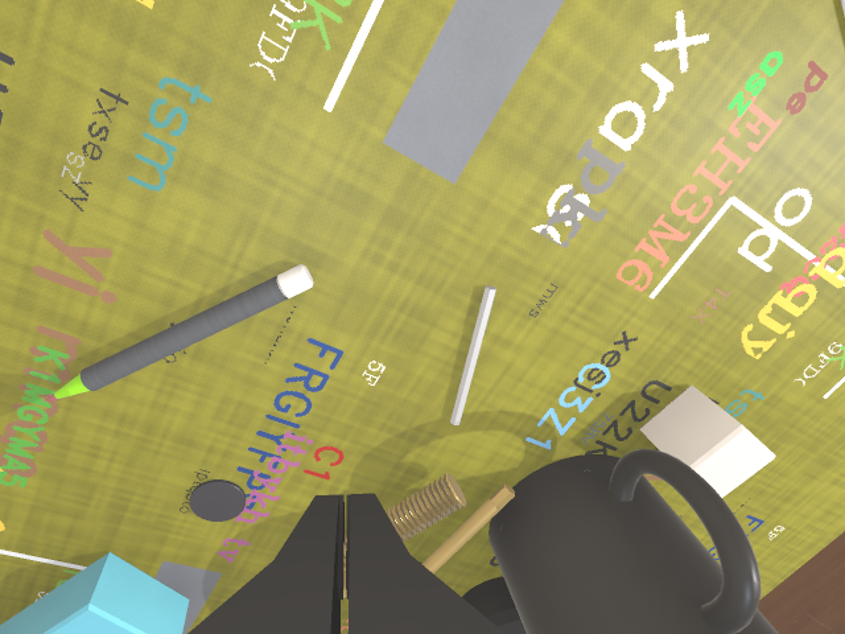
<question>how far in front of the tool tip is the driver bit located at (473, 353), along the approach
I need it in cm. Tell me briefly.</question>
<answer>Close to 7.2 centimeters.</answer>
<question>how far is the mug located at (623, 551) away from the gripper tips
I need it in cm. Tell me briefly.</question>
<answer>12.9 centimeters away.</answer>
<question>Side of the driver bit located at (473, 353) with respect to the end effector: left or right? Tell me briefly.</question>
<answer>From what I can see, right.</answer>
